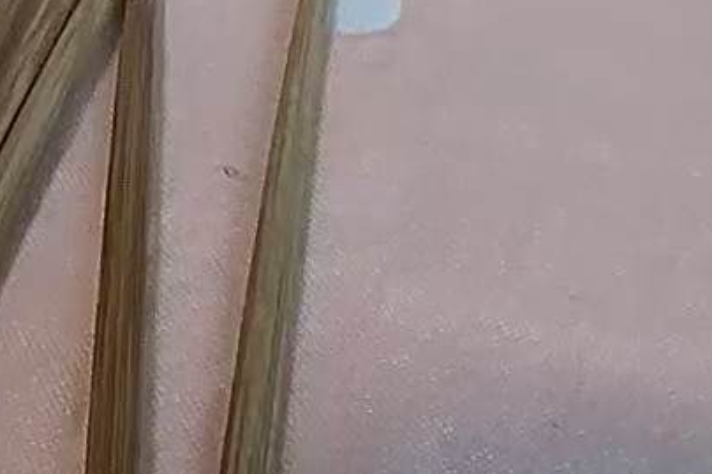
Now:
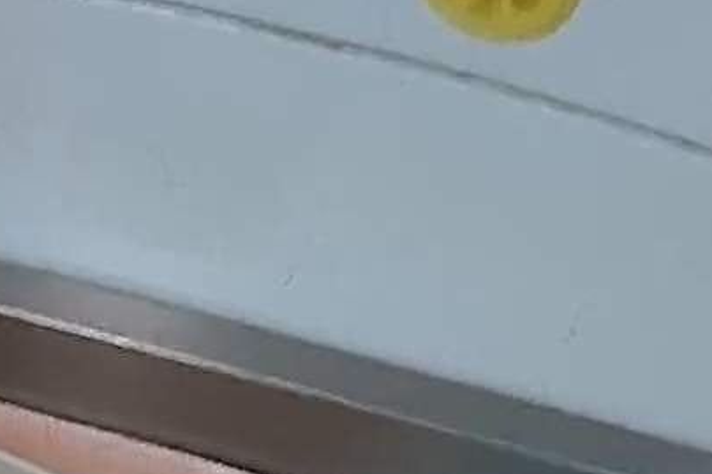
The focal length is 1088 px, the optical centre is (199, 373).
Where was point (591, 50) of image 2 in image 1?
out of view
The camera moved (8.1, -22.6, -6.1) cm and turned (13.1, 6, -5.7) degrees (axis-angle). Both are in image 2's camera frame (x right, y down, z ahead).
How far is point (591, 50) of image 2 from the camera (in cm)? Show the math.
Match in image 1: out of view, so can't triangulate
Estimated depth: about 28.9 cm
